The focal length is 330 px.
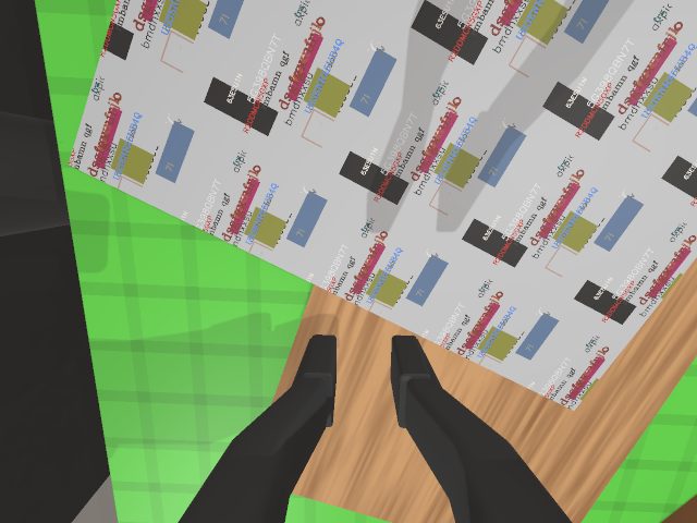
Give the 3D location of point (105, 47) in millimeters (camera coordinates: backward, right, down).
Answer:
(-147, -107, -94)

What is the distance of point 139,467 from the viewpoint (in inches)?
8.13

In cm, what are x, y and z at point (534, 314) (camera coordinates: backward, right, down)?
(-17.8, 9.9, 2.8)

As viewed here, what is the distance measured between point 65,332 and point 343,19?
0.672 meters

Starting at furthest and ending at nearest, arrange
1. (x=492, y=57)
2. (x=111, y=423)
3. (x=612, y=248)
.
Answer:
1. (x=111, y=423)
2. (x=612, y=248)
3. (x=492, y=57)

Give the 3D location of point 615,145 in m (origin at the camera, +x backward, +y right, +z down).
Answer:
(-0.157, 0.125, -0.054)

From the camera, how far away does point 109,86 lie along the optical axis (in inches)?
5.95

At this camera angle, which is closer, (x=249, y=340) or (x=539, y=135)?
(x=539, y=135)

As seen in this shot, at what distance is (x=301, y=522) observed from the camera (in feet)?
0.712

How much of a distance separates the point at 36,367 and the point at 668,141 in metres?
0.754

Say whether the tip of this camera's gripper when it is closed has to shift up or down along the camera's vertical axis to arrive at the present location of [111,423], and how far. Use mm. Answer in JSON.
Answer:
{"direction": "down", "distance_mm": 57}

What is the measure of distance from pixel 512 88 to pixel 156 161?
0.169 m

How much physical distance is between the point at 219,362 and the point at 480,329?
0.146m

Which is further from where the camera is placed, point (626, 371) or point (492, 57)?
point (626, 371)

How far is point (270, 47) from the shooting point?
14.7 centimetres

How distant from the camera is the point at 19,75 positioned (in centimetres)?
46.5

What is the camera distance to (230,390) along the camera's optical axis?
0.193m

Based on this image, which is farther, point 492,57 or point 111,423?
point 111,423

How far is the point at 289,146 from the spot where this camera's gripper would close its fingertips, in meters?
0.101

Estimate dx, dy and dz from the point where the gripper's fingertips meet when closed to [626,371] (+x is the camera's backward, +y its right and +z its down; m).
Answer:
(-0.052, 0.149, 0.022)

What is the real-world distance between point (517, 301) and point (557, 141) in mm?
80

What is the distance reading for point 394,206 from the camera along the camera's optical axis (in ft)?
0.538

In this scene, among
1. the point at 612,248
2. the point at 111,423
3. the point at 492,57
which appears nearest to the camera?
the point at 492,57

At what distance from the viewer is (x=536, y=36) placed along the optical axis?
0.478 feet

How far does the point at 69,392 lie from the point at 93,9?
0.660 meters

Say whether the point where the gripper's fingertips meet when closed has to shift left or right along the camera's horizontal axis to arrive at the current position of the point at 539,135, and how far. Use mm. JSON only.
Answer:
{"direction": "right", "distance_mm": 83}

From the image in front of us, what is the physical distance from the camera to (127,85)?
15.1 cm
